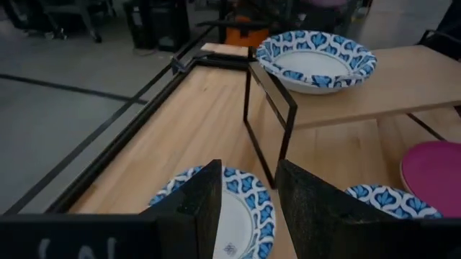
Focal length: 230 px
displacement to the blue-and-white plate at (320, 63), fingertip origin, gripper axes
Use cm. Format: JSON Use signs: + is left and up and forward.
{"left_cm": -15.2, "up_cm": 2.8, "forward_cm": 34.8}
